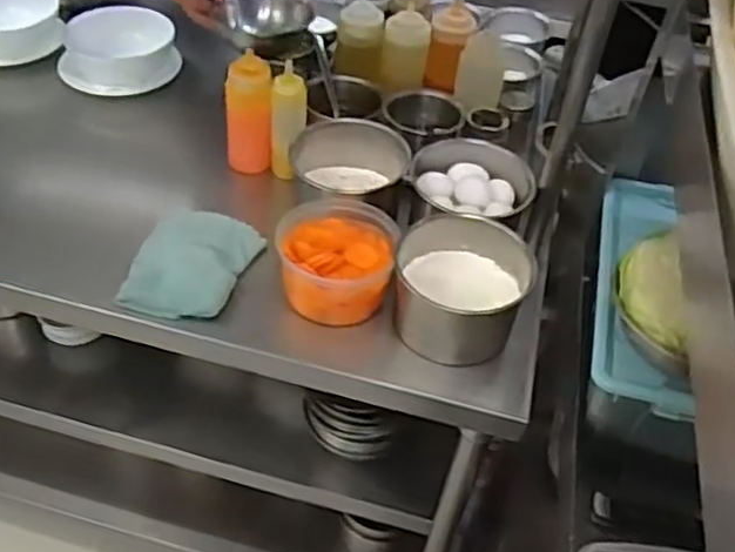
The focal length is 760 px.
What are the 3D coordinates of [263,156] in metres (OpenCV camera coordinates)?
(-0.149, -0.170, 1.077)

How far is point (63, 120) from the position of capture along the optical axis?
4.147 feet

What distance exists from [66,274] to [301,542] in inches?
31.25

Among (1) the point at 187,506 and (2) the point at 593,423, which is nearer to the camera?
(2) the point at 593,423

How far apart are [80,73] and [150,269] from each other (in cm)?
50.1

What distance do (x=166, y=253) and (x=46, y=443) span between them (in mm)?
826

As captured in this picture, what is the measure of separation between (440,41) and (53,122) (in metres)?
0.66

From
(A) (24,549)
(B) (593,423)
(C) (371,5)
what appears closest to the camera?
(B) (593,423)

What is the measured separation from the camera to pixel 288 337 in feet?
3.12

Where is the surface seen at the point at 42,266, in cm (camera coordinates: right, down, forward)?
(-57.1, -1.8, 131.7)

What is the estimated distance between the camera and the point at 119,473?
1594mm

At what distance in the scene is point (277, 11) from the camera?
1.13 m

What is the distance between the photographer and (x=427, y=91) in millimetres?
1119

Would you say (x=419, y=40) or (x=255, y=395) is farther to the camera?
(x=255, y=395)

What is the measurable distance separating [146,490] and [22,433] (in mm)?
281

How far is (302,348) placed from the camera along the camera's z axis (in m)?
0.96

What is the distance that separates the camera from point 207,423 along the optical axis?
4.607 feet

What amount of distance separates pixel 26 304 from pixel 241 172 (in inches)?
20.15

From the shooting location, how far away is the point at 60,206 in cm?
130.6

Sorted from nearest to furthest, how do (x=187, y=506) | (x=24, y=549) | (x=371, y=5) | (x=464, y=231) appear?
(x=464, y=231)
(x=371, y=5)
(x=24, y=549)
(x=187, y=506)

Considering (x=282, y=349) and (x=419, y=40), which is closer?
(x=282, y=349)

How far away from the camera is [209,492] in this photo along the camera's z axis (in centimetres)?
162.3

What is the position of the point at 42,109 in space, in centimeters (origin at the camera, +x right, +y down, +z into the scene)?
(-54.2, -27.7, 124.4)
